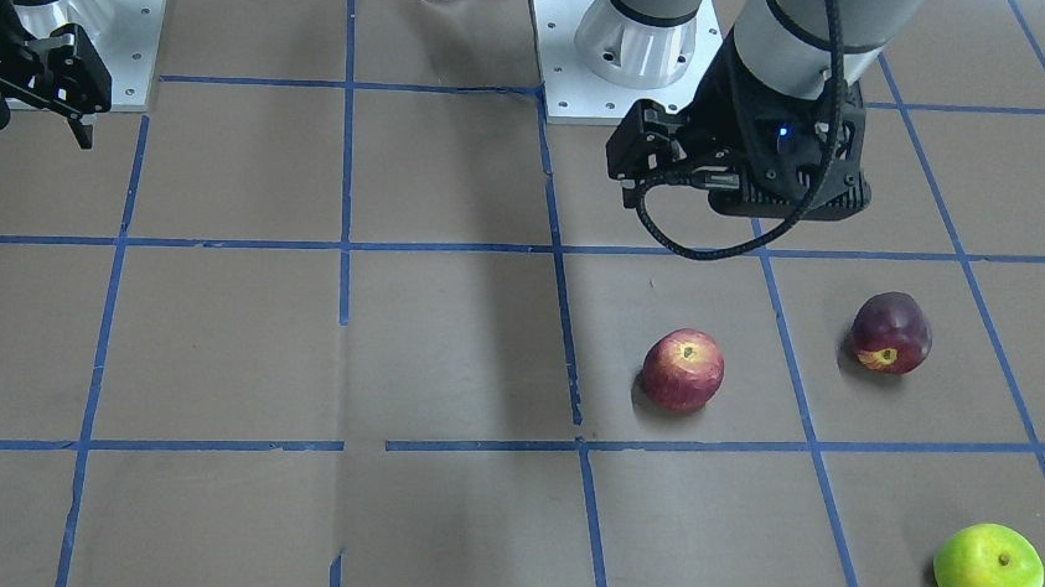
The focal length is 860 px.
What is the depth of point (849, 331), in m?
0.937
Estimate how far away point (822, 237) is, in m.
1.003
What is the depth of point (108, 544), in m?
0.797
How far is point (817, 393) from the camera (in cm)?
90.4
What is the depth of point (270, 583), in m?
0.782
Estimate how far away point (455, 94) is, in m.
1.091
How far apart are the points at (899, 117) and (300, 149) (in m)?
0.768
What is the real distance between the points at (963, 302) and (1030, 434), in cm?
16.1
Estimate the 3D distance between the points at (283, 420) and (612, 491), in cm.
33.2
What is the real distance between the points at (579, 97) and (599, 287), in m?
0.274
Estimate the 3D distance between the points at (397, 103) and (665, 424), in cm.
50.9
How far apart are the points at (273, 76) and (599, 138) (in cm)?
41.6
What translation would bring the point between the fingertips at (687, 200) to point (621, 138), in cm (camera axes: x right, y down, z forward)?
-6.7, -3.3, -6.9
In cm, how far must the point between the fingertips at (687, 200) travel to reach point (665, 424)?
30.4
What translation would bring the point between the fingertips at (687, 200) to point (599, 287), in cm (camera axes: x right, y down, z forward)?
-0.1, 5.6, 30.1
